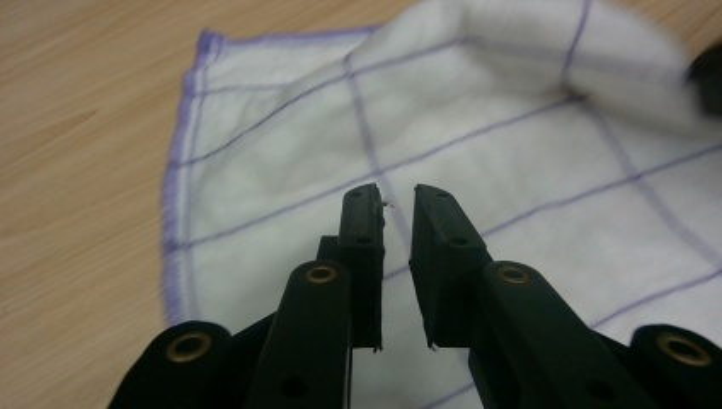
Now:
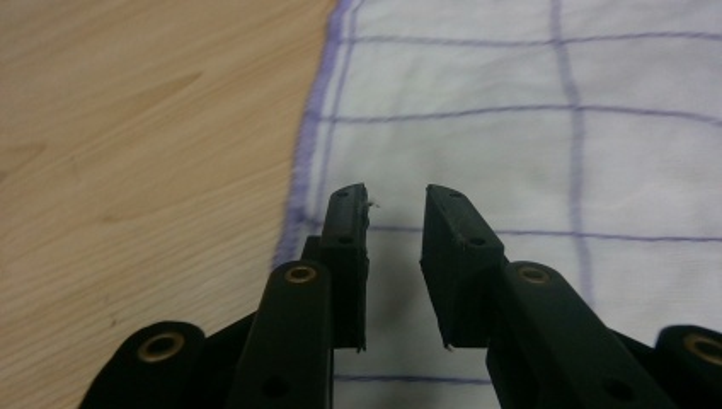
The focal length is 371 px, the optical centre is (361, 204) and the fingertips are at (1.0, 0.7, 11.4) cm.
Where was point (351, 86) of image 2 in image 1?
[203, 131]
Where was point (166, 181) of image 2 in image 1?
[58, 203]
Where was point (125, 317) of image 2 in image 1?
[16, 309]
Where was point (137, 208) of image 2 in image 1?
[33, 223]
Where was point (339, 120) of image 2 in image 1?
[195, 162]
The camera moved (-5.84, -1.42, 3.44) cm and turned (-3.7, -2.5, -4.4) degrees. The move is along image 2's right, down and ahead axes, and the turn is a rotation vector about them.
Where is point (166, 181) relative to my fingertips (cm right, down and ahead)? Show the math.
Match in image 1: (58, 203)
Lens distortion: small
Without the rotation = (58, 203) rotated by (3.7, 2.5, 4.4) degrees = (85, 157)
Shift in x = 85 − 166 = -81 px
Pixels from centre = 85 − 361 = -276 px
Depth = (focal length × move right − pixels from centre × move ahead) / shift = (371 × (-5.84) − (-276) × 3.44) / (-81) = (-2166.64 − (-949.44)) / (-81) = -1217.2 / (-81) = 15.0 cm
Right of the camera = (x − centre x) × depth / focal length = (166 − 361) × 15.0 / 371 = -7.9 cm
Down from the camera = (y − centre y) × depth / focal length = (181 − 204) × 15.0 / 371 = -0.9 cm
Offset = (right, down, depth) − fingertips = (-7.9, -0.9, 15.0) − (1.0, 0.7, 11.4) = (-8.9, -1.6, 3.6) cm
Between the fingers? no
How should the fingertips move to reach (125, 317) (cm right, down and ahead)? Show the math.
Match in image 1: (16, 309)
Lens distortion: small
Without the rotation = (16, 309) rotated by (3.7, 2.5, 4.4) degrees = (44, 255)
Shift in x = 44 − 125 = -81 px
Pixels from centre = 44 − 361 = -317 px
Depth = (focal length × move right − pixels from centre × move ahead) / shift = (371 × (-5.84) − (-317) × 3.44) / (-81) = (-2166.64 − (-1090.48)) / (-81) = -1076.16 / (-81) = 13.3 cm
Right of the camera = (x − centre x) × depth / focal length = (125 − 361) × 13.3 / 371 = -8.5 cm
Down from the camera = (y − centre y) × depth / focal length = (317 − 204) × 13.3 / 371 = 4.1 cm
Offset = (right, down, depth) − fingertips = (-8.5, 4.1, 13.3) − (1.0, 0.7, 11.4) = (-9.5, 3.4, 1.9) cm
Between the fingers? no
